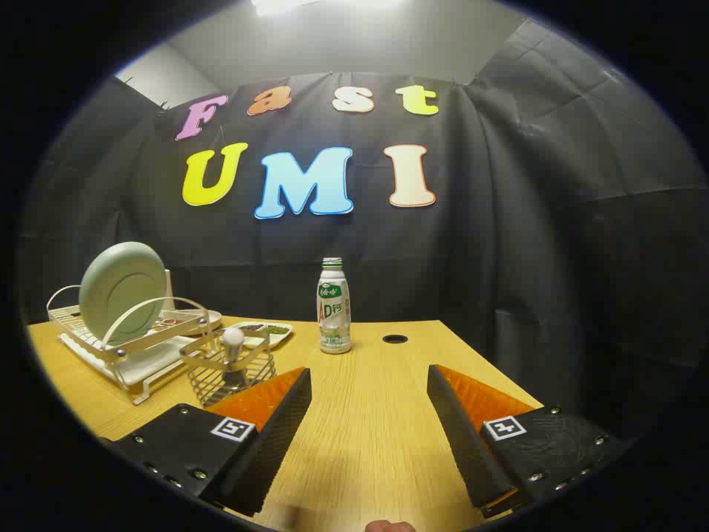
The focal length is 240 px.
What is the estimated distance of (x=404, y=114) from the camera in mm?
797

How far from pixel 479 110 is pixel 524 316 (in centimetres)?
100.3

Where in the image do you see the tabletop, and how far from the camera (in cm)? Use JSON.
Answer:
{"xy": [368, 436], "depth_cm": 17.2}

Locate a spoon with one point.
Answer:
(233, 341)

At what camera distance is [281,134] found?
788 millimetres

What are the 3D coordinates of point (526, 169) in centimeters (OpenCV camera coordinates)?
(57.1, -38.9, 60.7)

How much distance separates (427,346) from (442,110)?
1.045 m

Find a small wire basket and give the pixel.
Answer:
[231,373]

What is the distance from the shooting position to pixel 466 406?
0.278 ft

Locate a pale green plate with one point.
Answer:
[120,290]

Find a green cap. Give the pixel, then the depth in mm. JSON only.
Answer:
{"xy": [332, 263], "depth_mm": 426}

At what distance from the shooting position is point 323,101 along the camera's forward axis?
798mm

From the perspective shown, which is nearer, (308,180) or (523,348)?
(523,348)

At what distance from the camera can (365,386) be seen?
0.926ft

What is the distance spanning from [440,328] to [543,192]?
0.590 m

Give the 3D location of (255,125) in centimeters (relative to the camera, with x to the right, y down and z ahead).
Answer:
(-42.8, -67.4, 79.1)

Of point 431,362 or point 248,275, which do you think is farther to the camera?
point 248,275

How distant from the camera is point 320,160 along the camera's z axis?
0.782 metres

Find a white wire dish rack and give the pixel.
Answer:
(117,347)

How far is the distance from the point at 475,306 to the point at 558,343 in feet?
1.071

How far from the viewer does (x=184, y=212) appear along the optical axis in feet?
2.521

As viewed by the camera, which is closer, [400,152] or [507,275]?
[507,275]

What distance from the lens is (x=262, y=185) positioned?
77.7 centimetres
